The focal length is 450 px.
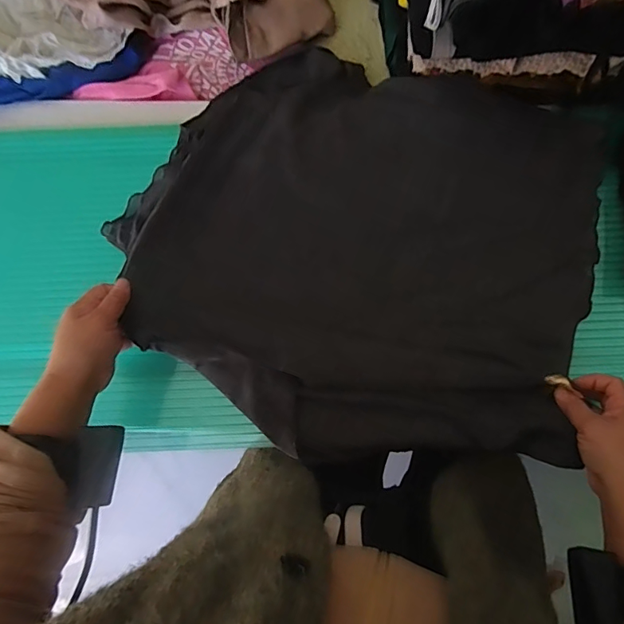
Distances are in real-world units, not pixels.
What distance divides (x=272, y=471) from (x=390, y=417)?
0.466 ft

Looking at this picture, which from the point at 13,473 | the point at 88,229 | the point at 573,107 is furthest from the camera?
the point at 88,229

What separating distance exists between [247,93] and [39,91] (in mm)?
276

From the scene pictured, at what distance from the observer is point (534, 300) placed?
481 millimetres

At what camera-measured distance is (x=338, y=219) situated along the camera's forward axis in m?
0.537

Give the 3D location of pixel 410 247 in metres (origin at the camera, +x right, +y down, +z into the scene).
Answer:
(0.120, -0.076, 0.523)

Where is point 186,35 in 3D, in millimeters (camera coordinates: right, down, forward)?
(-170, -389, 673)

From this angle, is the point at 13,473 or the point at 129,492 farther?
the point at 129,492

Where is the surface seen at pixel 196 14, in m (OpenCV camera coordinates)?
(-0.156, -0.418, 0.673)

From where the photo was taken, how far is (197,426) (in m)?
0.514

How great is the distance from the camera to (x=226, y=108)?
605 mm

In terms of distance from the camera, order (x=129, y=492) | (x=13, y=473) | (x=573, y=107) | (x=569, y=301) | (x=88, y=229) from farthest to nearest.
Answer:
1. (x=129, y=492)
2. (x=88, y=229)
3. (x=573, y=107)
4. (x=569, y=301)
5. (x=13, y=473)

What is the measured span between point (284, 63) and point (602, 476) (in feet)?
2.077

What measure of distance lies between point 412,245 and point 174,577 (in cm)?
40.1

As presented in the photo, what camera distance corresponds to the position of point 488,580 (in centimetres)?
27.0

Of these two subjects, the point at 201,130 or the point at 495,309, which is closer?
the point at 495,309

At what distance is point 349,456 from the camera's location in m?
0.475

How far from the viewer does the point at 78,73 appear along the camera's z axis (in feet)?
2.137

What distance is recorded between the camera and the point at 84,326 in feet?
1.504

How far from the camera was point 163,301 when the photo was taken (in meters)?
0.501

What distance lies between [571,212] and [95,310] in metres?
0.527

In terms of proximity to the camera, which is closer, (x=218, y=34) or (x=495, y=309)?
(x=495, y=309)

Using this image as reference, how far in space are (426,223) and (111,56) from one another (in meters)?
0.478
